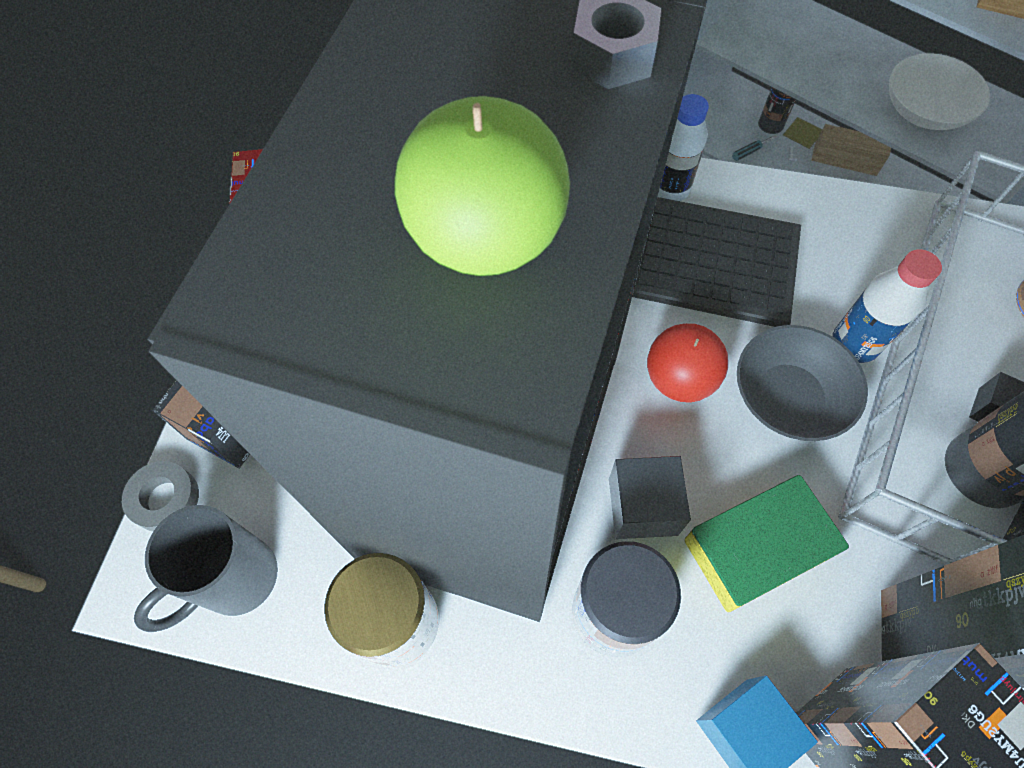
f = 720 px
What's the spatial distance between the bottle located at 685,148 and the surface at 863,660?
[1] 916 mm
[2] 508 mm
[2]
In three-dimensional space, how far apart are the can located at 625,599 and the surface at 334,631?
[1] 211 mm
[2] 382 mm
[1]
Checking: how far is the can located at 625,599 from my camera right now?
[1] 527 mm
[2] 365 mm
[1]
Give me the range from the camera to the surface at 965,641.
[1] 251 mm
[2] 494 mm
[2]
